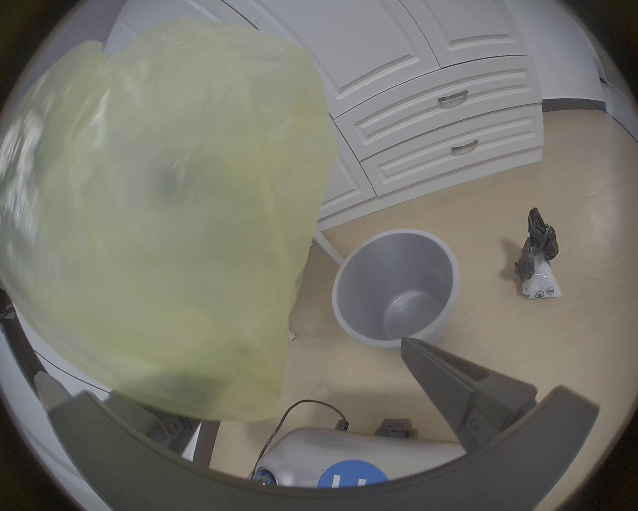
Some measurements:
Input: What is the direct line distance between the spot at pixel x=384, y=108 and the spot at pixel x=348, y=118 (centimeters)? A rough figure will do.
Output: about 12 cm
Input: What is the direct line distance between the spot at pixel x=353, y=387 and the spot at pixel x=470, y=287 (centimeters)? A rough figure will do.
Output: about 42 cm
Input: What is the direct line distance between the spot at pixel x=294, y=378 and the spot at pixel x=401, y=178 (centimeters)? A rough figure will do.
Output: about 85 cm
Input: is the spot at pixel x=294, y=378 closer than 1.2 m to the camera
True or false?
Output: true
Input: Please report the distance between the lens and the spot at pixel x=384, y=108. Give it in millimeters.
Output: about 432 mm
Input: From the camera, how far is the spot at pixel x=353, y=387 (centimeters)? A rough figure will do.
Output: about 40 cm
